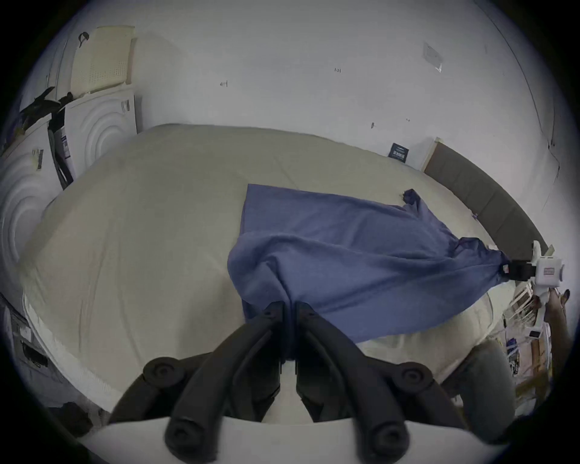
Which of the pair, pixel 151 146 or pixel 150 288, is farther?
pixel 151 146

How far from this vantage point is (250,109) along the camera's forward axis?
830 mm

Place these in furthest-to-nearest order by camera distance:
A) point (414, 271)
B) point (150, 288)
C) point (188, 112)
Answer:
point (188, 112)
point (414, 271)
point (150, 288)

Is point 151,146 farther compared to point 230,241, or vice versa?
point 151,146

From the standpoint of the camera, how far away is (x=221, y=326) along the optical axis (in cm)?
15.7

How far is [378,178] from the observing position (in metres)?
0.590

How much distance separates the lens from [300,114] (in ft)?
2.868

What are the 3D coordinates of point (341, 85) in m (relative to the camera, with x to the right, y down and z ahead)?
(0.308, -0.882, 0.746)

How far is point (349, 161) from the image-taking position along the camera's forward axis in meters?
0.665

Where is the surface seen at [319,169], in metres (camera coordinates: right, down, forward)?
(0.091, -0.199, 0.511)

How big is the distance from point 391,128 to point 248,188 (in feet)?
3.888

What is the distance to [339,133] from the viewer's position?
967 millimetres

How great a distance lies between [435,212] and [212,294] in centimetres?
75.0

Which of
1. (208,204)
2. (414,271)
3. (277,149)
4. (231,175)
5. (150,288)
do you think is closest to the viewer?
(150,288)

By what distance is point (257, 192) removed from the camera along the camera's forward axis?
328 millimetres

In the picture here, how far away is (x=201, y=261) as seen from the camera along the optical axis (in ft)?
0.683

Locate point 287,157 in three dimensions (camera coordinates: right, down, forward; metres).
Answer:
(-0.009, -0.249, 0.536)

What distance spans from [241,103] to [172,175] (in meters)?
0.772

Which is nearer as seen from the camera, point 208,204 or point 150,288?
point 150,288

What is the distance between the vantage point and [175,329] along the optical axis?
14.0 centimetres

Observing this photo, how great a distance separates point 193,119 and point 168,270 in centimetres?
108.8

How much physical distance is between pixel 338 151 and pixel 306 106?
0.393 metres

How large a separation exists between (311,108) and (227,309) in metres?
1.095
